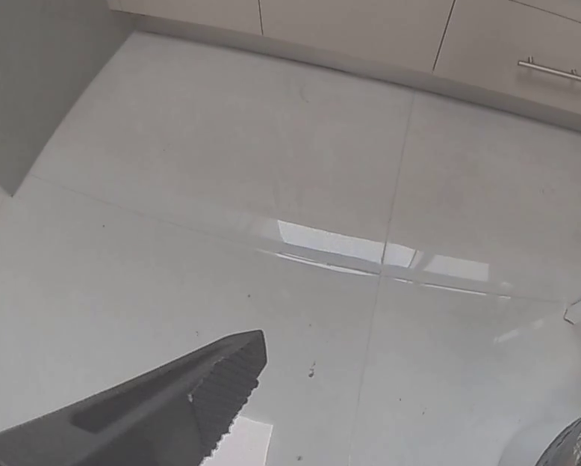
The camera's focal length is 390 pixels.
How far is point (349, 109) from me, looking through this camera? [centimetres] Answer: That's 82.5 centimetres.
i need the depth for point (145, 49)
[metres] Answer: Around 0.947 metres.
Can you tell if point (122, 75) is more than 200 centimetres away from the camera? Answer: no
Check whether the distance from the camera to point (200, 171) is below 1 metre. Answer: yes
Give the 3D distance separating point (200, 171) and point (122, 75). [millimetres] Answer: Approximately 370 millimetres.
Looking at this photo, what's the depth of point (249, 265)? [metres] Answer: 0.709 metres from the camera.
